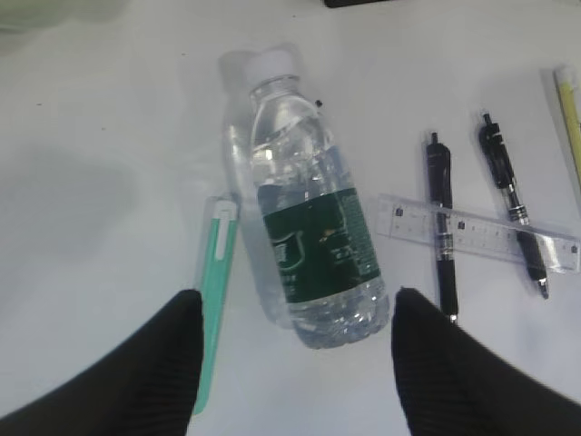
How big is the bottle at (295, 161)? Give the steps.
Actual size ~ 19.2 cm
Opposite edges: (263, 52), (349, 341)
Apparent size = sqrt((349 - 263)**2 + (341 - 52)**2) = 302 px
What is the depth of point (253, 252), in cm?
29.4
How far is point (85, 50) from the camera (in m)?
0.284
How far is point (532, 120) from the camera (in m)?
0.366
